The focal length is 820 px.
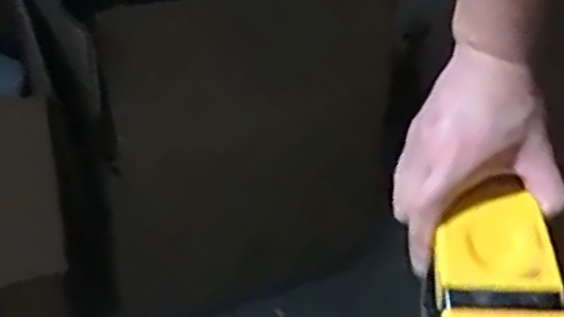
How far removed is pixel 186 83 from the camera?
787 mm

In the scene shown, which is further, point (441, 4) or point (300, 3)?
point (441, 4)

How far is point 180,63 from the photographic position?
0.779 m

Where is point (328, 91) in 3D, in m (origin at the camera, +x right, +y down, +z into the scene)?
(0.050, -0.072, 0.880)

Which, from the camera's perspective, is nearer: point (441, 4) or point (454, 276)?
point (454, 276)

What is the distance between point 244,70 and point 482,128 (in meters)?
0.368

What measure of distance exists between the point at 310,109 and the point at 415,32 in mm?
374

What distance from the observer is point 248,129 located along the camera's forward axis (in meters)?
0.852

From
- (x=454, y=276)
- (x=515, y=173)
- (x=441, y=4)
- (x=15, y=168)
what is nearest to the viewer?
(x=454, y=276)

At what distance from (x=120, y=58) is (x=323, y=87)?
219mm

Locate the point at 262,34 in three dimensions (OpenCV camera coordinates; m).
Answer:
(-0.019, -0.122, 0.809)

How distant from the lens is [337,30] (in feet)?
2.769

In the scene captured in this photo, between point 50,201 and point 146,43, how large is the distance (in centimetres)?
17.0

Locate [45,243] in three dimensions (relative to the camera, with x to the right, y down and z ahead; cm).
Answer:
(-21.6, 7.7, 77.5)

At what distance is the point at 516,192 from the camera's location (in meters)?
0.496

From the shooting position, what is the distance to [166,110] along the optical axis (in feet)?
2.593

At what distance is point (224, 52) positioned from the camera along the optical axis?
79.6 centimetres

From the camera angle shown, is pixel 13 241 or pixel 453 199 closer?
pixel 453 199

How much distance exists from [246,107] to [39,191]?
212 mm

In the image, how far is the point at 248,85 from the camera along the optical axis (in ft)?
2.701

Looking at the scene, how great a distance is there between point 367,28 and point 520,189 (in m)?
0.401

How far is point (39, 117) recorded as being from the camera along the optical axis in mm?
766

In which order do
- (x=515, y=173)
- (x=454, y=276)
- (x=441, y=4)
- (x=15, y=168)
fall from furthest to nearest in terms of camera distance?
1. (x=441, y=4)
2. (x=15, y=168)
3. (x=515, y=173)
4. (x=454, y=276)
